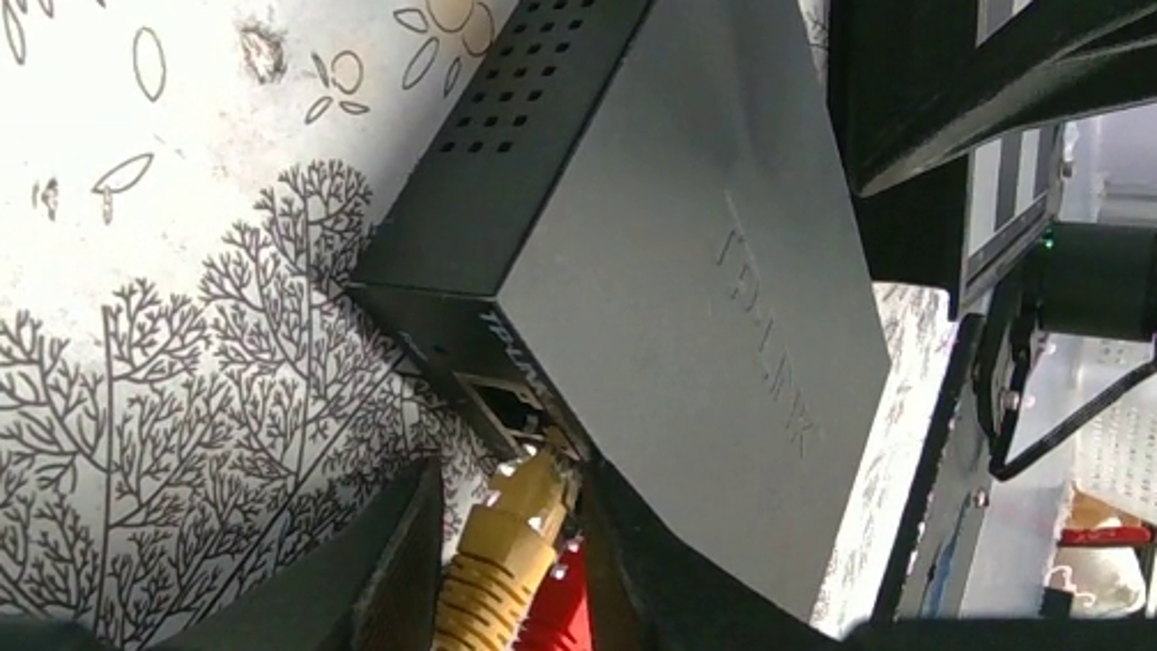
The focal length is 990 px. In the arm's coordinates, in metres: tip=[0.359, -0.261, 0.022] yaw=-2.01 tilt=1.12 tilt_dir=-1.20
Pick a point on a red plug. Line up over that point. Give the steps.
Red plug: pixel (548, 645)
Going straight down, the gripper lands at: (510, 468)
Error right in the picture: about 0.007 m
Error up in the picture: about -0.031 m
Picture right, in the arm's axes = (cos(yaw), sin(yaw)) = (cos(-2.01), sin(-2.01)) = (-0.425, -0.905)
Picture up, in the arm's axes = (-sin(yaw), cos(yaw)) = (0.905, -0.425)
Move = error right * picture right + error up * picture up = 0.007 * (-0.425, -0.905) + (-0.031) * (0.905, -0.425) = (-0.031, 0.007) m
New position = tip + move = (0.359, -0.261) + (-0.031, 0.007) = (0.328, -0.254) m
Length of the move = sqrt((-0.031)^2 + 0.007^2) = 0.032 m
Lined up before the move (within 0.02 m)? 0.032 >= 0.02, so no
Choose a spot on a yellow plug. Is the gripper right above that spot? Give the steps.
Yellow plug: pixel (493, 576)
Going straight down, the gripper lands at: (510, 468)
Error right in the picture: about -0.012 m
Error up in the picture: about -0.012 m
Picture right, in the arm's axes = (cos(yaw), sin(yaw)) = (cos(-2.01), sin(-2.01)) = (-0.425, -0.905)
Picture up, in the arm's axes = (-sin(yaw), cos(yaw)) = (0.905, -0.425)
Move = error right * picture right + error up * picture up = -0.012 * (-0.425, -0.905) + (-0.012) * (0.905, -0.425) = (-0.006, 0.016) m
New position = tip + move = (0.359, -0.261) + (-0.006, 0.016) = (0.353, -0.245) m
Length of the move = sqrt((-0.006)^2 + 0.016^2) = 0.017 m
Lined up (within 0.02 m)? 0.017 < 0.02, so yes
